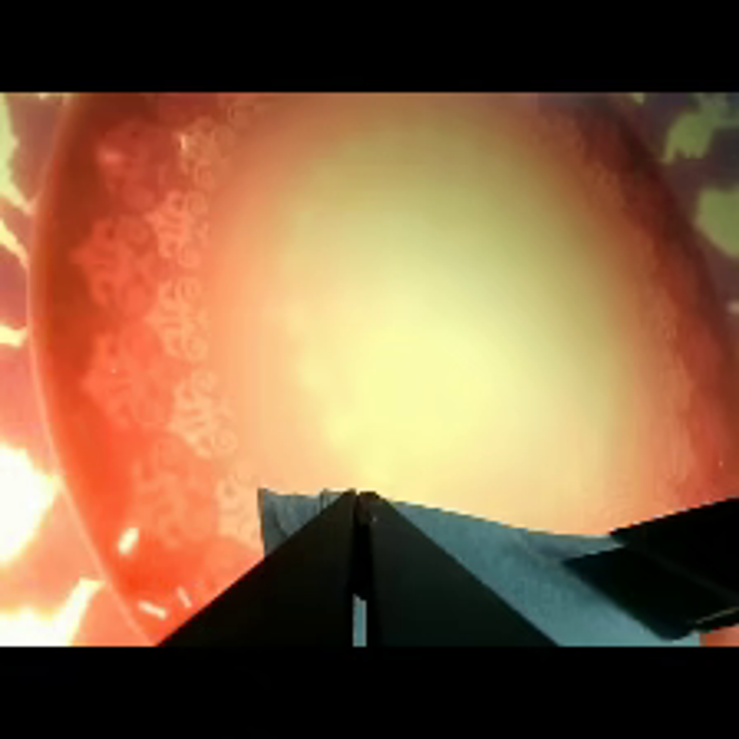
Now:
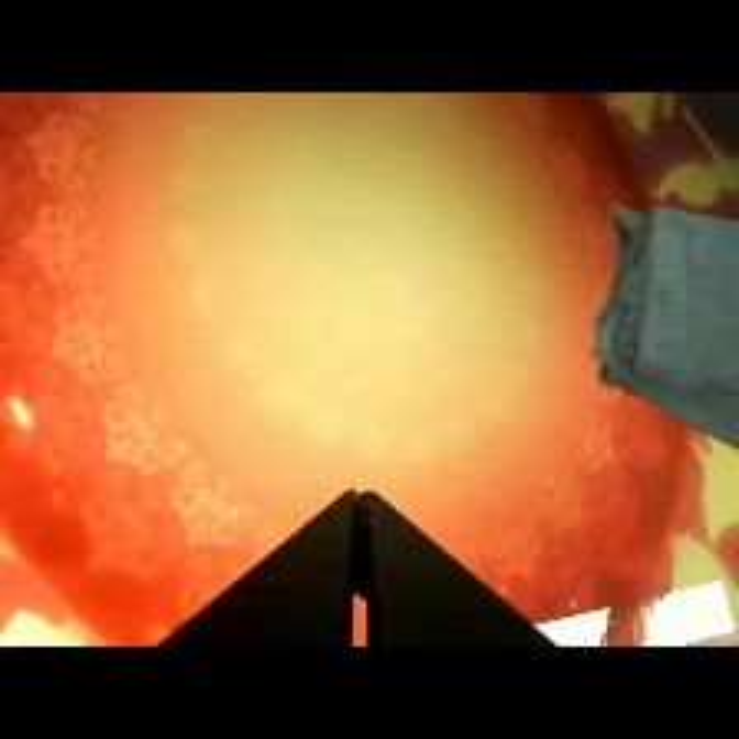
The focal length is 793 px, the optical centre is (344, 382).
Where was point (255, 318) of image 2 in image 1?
[347, 382]
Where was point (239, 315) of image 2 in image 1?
[332, 377]
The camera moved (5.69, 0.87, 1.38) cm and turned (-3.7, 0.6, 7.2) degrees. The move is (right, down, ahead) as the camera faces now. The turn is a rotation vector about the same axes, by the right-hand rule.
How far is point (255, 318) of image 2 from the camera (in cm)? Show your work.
Match in image 1: (347, 382)
Lens distortion: small
Corrected for the turn = (347, 382) rotated by (3.7, -0.6, -7.2) degrees = (335, 331)
Parallax in x = 335 − 255 = 80 px
Pixels from centre = 335 − 344 = -9 px
Depth = (focal length × move right − pixels from centre × move ahead) / parallax = (793 × 5.69 − (-9) × 1.38) / 80 = (4512.17 − (-12.42)) / 80 = 4524.59 / 80 = 56.6 cm
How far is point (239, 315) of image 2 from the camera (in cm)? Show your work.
Match in image 1: (332, 377)
Lens distortion: small
Corrected for the turn = (332, 377) rotated by (3.7, -0.6, -7.2) degrees = (320, 328)
Parallax in x = 320 − 239 = 81 px
Pixels from centre = 320 − 344 = -24 px
Depth = (focal length × move right − pixels from centre × move ahead) / parallax = (793 × 5.69 − (-24) × 1.38) / 81 = (4512.17 − (-33.12)) / 81 = 4545.29 / 81 = 56.1 cm
